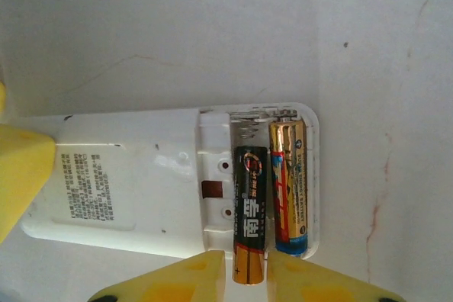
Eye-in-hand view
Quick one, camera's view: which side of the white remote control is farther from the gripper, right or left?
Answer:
left
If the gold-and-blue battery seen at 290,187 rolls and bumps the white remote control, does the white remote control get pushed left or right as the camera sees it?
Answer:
left
